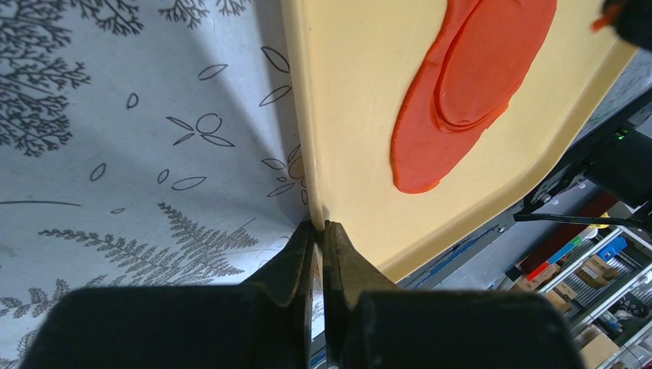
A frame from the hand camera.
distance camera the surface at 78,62 6.5 cm.
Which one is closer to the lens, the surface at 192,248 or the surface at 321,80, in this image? The surface at 321,80.
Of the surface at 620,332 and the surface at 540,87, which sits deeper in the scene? The surface at 620,332.
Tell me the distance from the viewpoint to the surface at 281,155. 11.3 cm.
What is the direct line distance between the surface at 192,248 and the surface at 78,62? 7.2 cm.
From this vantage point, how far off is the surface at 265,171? 11.4 cm.
